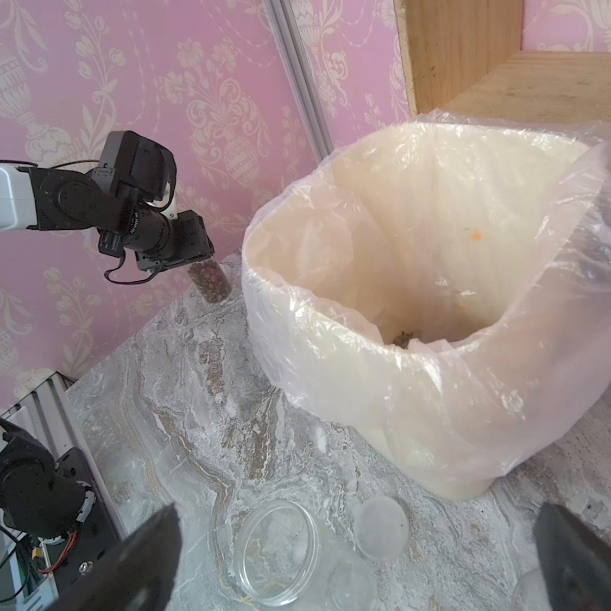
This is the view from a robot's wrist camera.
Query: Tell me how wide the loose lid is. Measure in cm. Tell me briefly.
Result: Around 5.7 centimeters, I'd say.
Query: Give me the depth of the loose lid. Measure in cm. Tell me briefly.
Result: About 37.3 centimeters from the camera.
